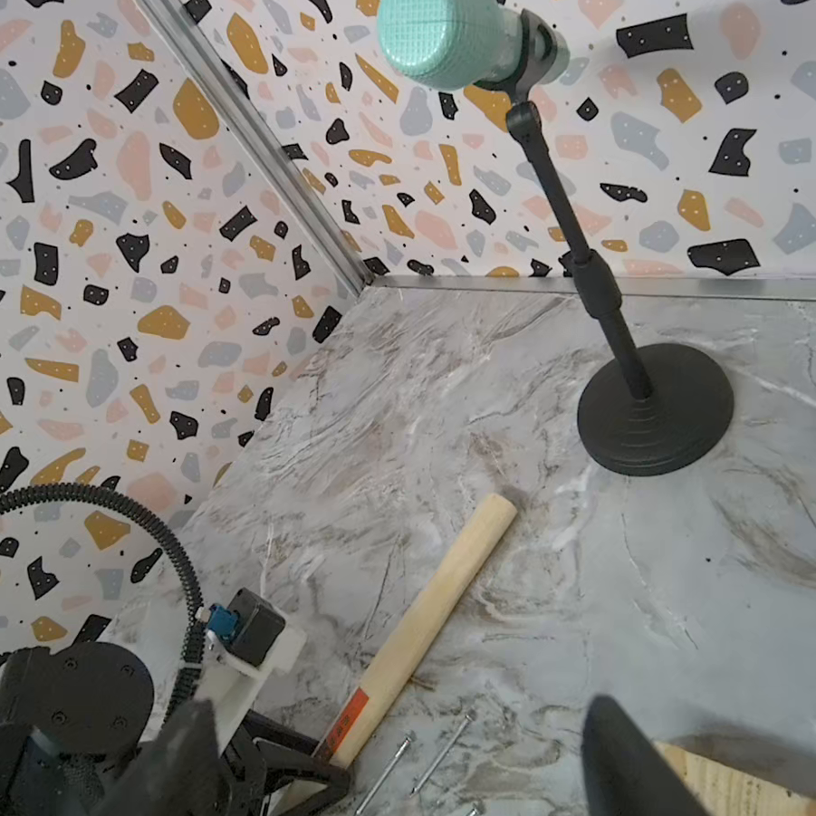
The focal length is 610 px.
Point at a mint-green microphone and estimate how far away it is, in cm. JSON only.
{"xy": [450, 35], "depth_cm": 24.6}
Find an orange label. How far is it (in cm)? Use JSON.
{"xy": [360, 699], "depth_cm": 43.8}
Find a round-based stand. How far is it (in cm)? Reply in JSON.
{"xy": [649, 436], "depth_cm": 45.0}
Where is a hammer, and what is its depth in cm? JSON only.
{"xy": [480, 533], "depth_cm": 48.0}
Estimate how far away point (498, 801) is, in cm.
36.9
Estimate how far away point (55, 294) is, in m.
0.709
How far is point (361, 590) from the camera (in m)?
0.535
